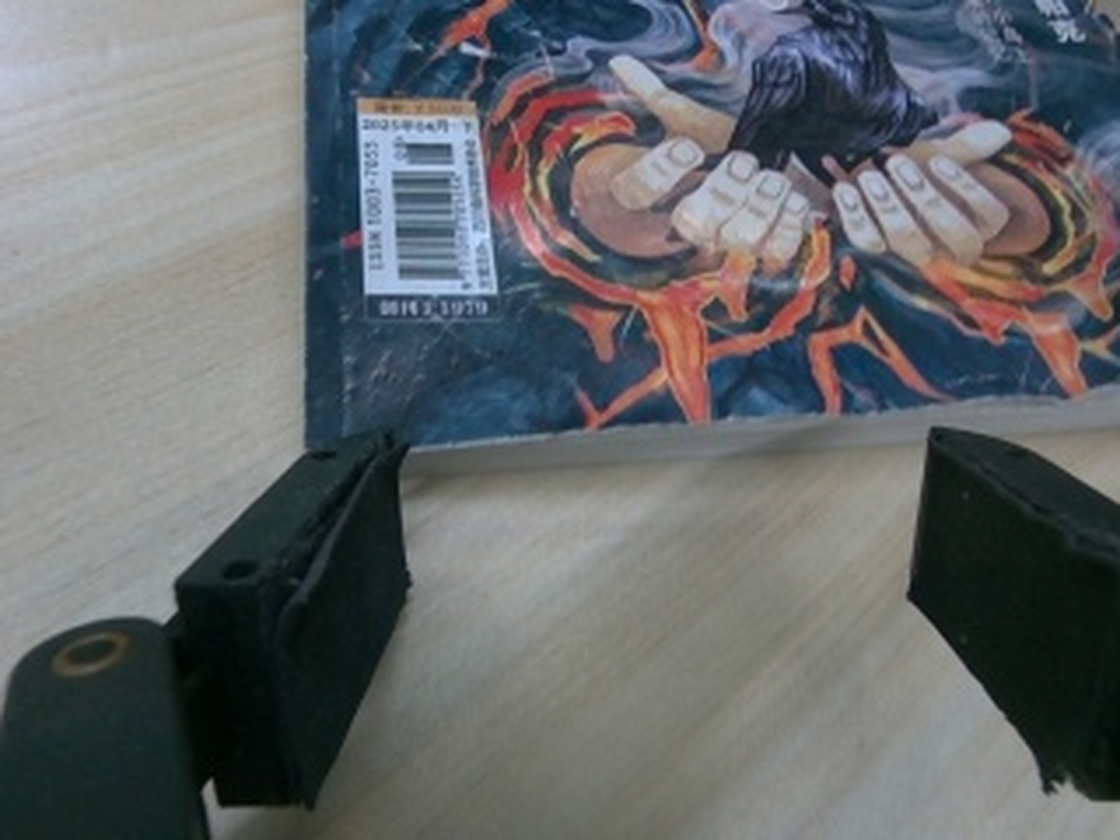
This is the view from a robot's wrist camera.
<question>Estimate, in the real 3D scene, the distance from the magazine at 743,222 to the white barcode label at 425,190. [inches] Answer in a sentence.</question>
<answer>The distance separating the magazine at 743,222 and the white barcode label at 425,190 is roughly 2.0 in.</answer>
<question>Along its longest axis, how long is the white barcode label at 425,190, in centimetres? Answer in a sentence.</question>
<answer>The estimate for the length of the white barcode label at 425,190 is 3.4 cm.</answer>
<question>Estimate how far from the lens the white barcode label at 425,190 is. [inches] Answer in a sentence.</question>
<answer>From where the picture was taken, the white barcode label at 425,190 is about 4.3 in away.</answer>
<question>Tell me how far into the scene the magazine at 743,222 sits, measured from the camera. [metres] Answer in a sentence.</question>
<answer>The range from the camera to the magazine at 743,222 is 0.125 m.</answer>
